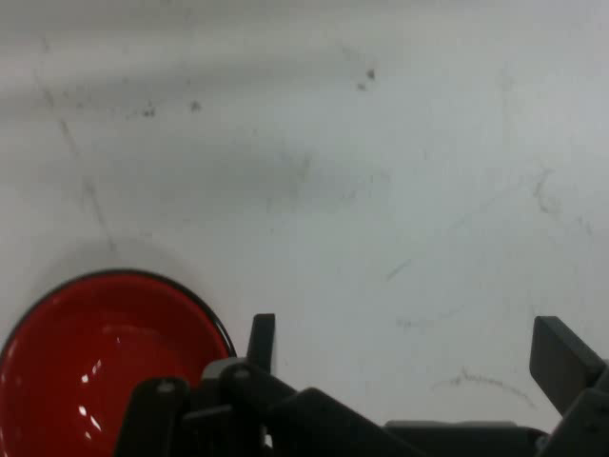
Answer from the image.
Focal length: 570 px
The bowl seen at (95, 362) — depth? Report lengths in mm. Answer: about 361 mm
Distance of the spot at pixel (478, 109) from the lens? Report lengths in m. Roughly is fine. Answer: about 0.39 m
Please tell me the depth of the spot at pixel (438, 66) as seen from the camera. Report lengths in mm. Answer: about 392 mm
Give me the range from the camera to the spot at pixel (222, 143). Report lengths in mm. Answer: about 395 mm
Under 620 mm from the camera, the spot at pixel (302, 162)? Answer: yes
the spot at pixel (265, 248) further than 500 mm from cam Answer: no
